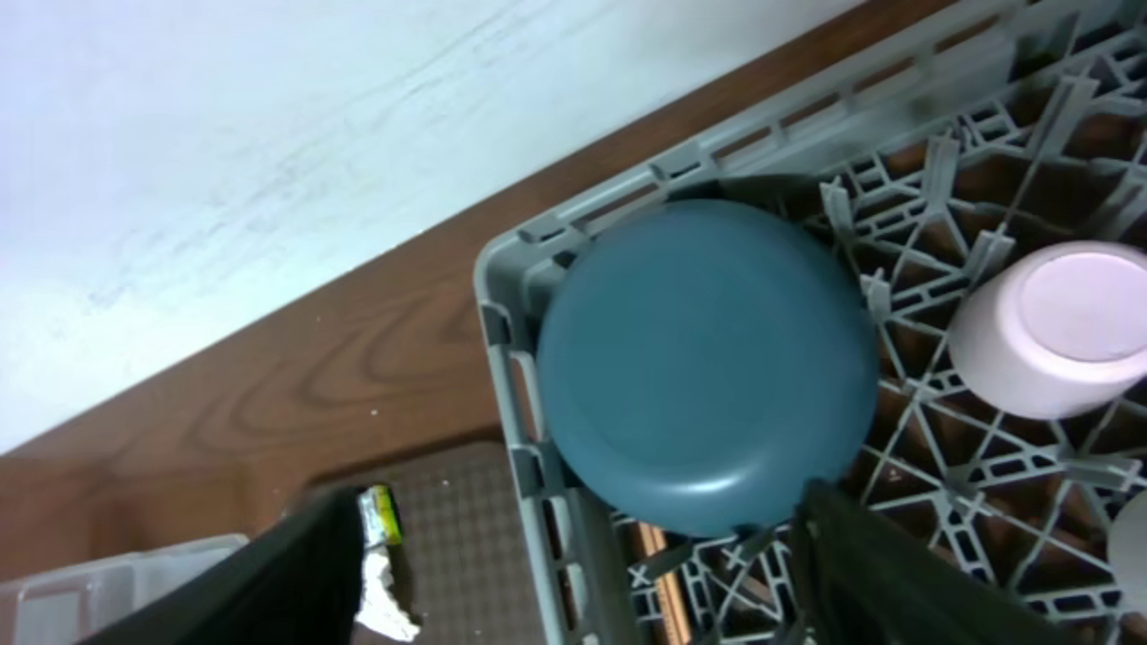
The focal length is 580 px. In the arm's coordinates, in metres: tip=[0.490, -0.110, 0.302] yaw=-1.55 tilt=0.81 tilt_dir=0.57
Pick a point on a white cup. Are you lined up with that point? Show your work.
White cup: at (1049, 325)
Where the gripper would land if lowered straight down: (808, 479)
Gap right in the image ≈ 0.106 m
Gap up in the image ≈ 0.064 m
Image right, in the arm's axes = (cos(yaw), sin(yaw)) = (cos(-1.55), sin(-1.55)) = (0.021, -1.000)
Image up, in the arm's axes = (-sin(yaw), cos(yaw)) = (1.000, 0.021)
Move = gap right × image right + gap up × image up = 0.106 × (0.021, -1.000) + 0.064 × (1.000, 0.021) = (0.066, -0.105) m
New position = tip + move = (0.490, -0.110) + (0.066, -0.105) = (0.556, -0.215) m
Length of the move = √(0.066² + (-0.105)²) = 0.124 m
Lined up (within 0.02 m)? 0.124 ≥ 0.02, so no
